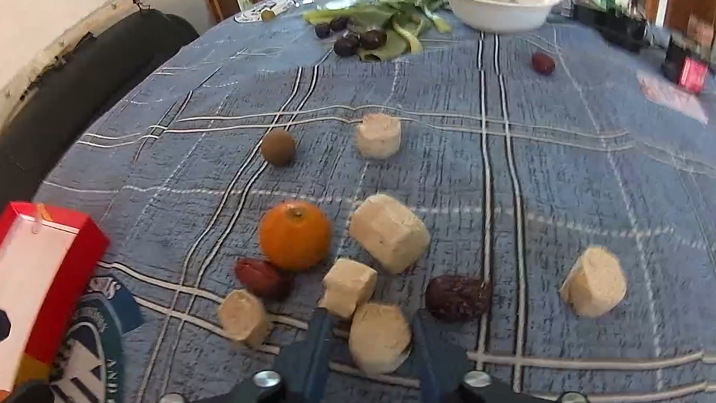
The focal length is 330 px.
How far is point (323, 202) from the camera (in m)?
0.175
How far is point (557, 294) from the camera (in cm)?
12.6
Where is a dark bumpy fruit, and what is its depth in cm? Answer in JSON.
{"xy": [453, 296], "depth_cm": 12.0}
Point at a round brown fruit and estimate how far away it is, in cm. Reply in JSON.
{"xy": [276, 145], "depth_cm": 19.2}
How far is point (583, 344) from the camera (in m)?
0.109
